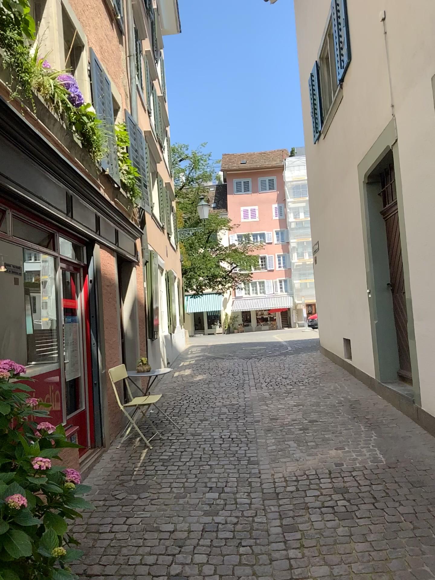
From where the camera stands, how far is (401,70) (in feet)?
15.2

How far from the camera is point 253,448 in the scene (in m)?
4.63

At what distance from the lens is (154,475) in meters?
4.05

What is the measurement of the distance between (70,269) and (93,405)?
1407 mm

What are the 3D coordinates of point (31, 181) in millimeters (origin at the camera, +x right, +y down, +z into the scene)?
(-1328, -761, 3439)

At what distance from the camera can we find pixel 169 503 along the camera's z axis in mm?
3521

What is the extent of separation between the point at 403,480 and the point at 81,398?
2.95 meters

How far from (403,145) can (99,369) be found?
150 inches

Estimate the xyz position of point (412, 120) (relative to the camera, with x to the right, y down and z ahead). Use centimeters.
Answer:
(182, -158, 454)

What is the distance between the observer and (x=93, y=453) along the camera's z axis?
4574mm

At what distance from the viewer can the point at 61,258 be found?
421 centimetres

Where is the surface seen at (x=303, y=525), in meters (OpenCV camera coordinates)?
(0.54, 1.51, 3.08)

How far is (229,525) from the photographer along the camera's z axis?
3.15 meters

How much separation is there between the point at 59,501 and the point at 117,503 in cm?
161

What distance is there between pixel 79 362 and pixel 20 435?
8.78 ft

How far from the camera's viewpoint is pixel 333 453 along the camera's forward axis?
171 inches

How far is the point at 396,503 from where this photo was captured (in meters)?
3.27
